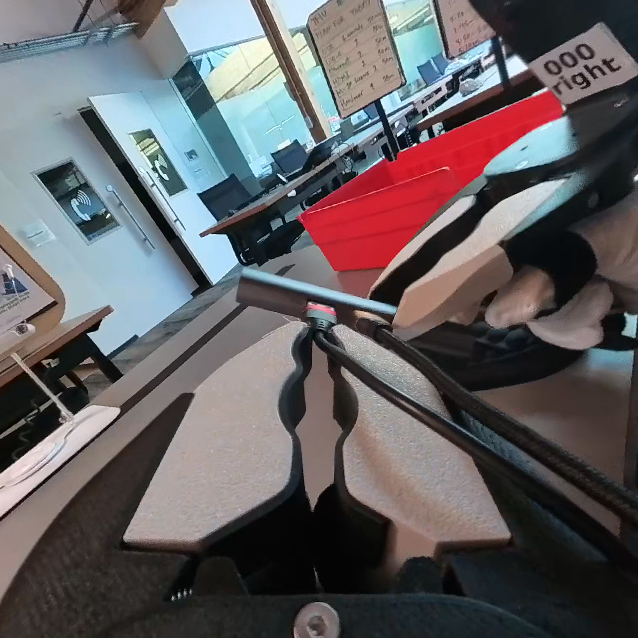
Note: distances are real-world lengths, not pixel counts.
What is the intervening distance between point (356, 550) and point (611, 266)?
17.3cm

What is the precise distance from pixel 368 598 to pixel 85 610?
1.56 inches

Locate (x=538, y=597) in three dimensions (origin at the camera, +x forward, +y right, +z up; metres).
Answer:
(0.052, 0.031, -0.040)

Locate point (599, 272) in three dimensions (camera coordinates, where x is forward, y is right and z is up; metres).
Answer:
(0.179, 0.126, 0.019)

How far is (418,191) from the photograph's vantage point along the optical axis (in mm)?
416

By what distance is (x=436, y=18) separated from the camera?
126.2 centimetres

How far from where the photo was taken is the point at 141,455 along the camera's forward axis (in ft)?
0.251

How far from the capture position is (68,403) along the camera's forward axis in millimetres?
1835

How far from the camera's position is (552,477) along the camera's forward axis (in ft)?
0.584

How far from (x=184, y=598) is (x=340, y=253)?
1.815 ft

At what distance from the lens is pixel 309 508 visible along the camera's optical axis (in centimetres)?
22.0

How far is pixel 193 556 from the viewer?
58 millimetres

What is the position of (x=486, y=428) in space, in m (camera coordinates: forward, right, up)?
(0.080, 0.036, -0.024)

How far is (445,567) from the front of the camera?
56mm

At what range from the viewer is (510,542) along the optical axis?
0.195 ft

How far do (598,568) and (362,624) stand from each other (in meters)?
0.039
